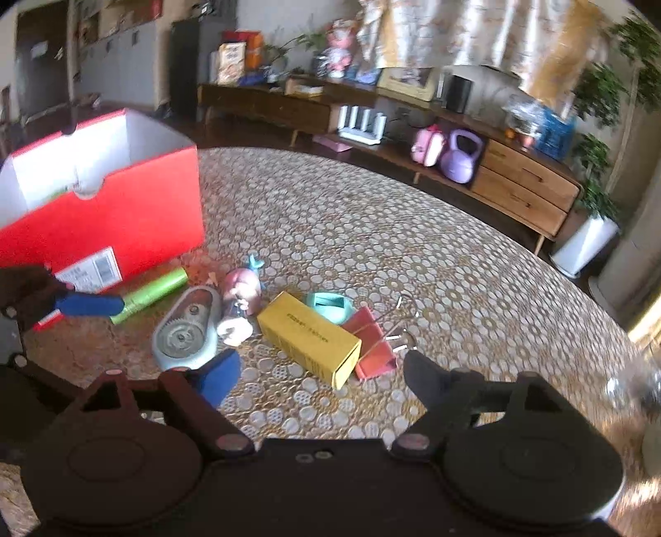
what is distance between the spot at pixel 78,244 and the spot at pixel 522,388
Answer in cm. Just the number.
28.9
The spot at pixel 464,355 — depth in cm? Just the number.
24.9
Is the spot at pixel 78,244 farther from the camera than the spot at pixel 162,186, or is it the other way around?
spot at pixel 162,186
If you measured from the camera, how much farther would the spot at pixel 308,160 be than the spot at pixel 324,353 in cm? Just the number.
30.0
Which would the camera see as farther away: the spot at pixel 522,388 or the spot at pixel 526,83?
spot at pixel 526,83
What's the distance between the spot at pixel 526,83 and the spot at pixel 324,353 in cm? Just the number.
164.1
